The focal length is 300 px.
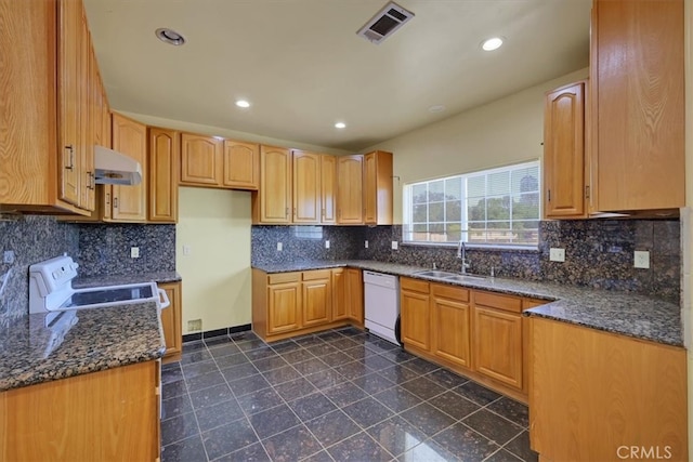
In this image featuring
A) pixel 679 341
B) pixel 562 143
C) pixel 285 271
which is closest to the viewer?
pixel 679 341

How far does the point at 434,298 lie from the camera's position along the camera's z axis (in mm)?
2924

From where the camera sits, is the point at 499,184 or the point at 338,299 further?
the point at 338,299

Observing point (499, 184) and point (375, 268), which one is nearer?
point (499, 184)

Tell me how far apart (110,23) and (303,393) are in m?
2.84

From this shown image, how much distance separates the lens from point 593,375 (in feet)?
4.94

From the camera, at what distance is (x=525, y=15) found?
1800mm

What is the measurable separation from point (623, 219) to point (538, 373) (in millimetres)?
1334

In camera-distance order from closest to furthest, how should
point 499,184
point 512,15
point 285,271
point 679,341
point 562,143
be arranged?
1. point 679,341
2. point 512,15
3. point 562,143
4. point 499,184
5. point 285,271

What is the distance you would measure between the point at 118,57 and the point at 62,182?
1.71m

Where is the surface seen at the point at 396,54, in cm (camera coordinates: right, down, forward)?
(36, -127, 219)

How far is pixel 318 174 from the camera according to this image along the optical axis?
13.7ft

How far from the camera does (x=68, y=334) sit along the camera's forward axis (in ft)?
4.58

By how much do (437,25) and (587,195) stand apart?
1.50 meters

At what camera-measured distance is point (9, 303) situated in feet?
4.92

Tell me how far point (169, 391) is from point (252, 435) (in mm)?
1003

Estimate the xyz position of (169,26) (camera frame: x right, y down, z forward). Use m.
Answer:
(-1.09, -1.26, 1.87)

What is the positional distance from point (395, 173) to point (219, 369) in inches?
121

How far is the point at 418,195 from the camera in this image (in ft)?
13.0

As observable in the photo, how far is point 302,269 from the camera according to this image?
146 inches

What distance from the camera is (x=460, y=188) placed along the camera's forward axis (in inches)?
134

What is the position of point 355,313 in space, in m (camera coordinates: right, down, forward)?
(0.12, 1.07, 3.96)

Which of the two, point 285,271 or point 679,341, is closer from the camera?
point 679,341
